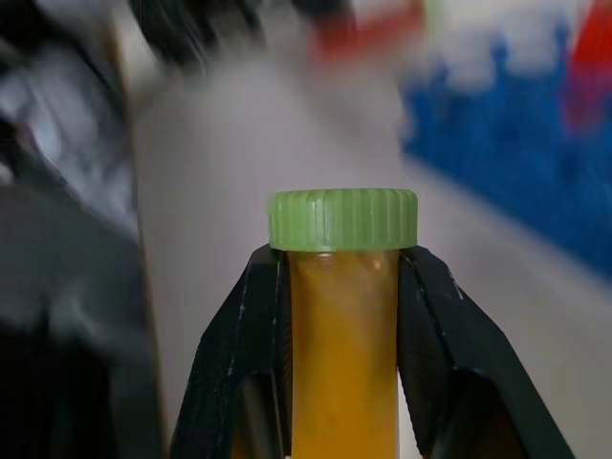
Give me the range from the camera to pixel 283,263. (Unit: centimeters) 8.1 cm or so.
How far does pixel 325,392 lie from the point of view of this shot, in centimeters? Pixel 325,392 sits about 8.3 cm away.
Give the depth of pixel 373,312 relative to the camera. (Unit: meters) Roughly 0.080 m.
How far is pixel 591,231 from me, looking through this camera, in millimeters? 181 mm or so.
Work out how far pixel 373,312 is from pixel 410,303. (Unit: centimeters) Approximately 0.8 cm.
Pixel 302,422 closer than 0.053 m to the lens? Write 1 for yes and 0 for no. 0
